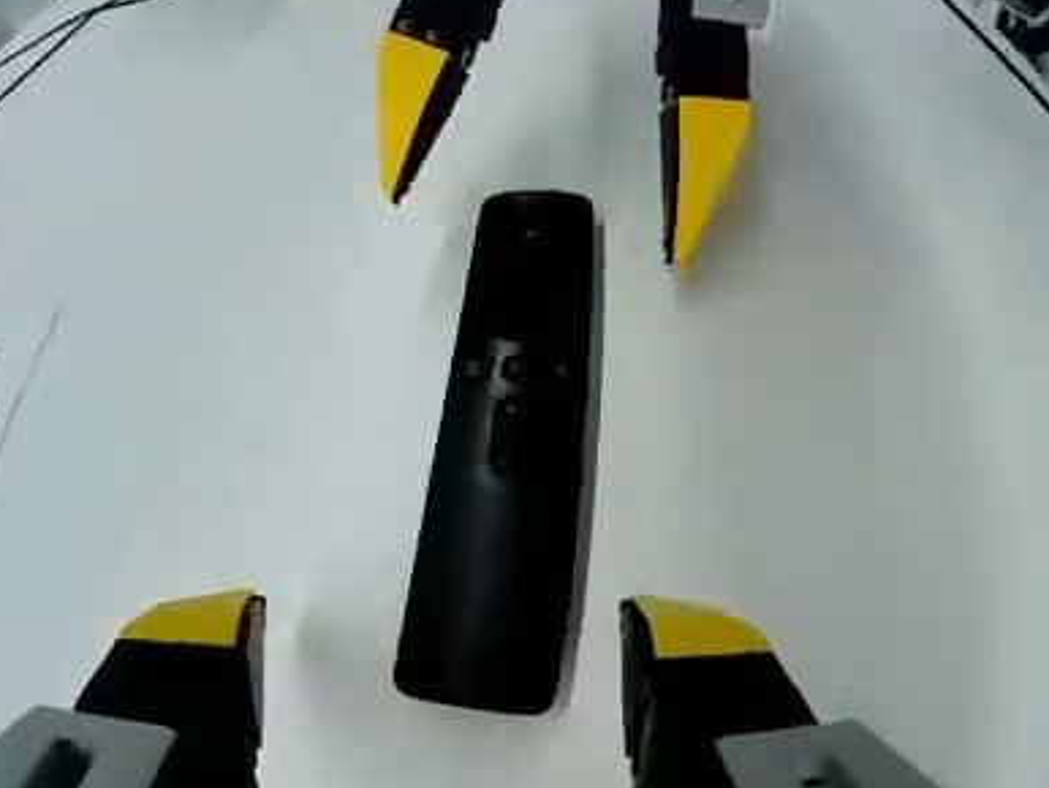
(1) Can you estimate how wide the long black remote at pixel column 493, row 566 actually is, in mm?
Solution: roughly 40 mm
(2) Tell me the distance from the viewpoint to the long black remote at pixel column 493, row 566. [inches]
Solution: roughly 5.1 in
